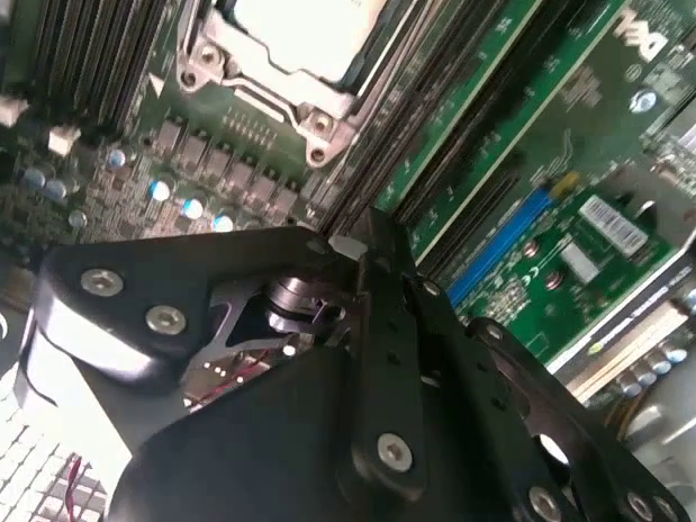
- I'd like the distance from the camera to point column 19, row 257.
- ~19.2 centimetres
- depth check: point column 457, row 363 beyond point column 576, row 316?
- No
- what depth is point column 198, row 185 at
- ~18.7 centimetres
